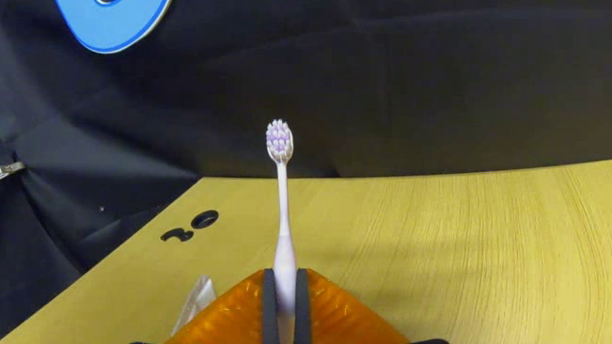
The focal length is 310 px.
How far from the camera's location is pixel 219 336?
0.086 meters

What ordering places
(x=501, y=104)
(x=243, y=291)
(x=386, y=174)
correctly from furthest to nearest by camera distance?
(x=386, y=174) → (x=501, y=104) → (x=243, y=291)

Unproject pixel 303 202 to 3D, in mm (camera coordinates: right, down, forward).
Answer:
(-3, 50, 437)

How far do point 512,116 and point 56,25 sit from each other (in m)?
0.705

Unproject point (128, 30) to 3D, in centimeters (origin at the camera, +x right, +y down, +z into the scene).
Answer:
(-24.1, -21.6, 32.0)

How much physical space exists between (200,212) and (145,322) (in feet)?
0.739

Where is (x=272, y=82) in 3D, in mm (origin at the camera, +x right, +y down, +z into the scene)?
(-41, -125, 356)

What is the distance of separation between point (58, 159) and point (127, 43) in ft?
1.448

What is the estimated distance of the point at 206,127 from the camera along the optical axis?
46.3cm

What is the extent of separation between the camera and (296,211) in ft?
1.396

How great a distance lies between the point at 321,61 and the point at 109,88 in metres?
0.376

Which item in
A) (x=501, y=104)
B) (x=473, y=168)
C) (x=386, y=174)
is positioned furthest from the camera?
(x=386, y=174)

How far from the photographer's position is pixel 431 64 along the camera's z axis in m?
0.279

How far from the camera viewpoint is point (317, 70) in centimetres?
32.5

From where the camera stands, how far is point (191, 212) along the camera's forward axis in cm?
46.7

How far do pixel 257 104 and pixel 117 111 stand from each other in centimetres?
29.0

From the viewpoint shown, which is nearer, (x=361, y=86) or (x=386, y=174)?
(x=361, y=86)

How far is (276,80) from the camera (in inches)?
13.83

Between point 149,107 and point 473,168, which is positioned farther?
point 149,107

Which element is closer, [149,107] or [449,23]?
[449,23]

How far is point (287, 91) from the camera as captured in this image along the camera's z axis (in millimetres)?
362

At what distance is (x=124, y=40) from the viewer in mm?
335

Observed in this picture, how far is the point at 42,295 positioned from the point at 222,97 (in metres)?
0.800
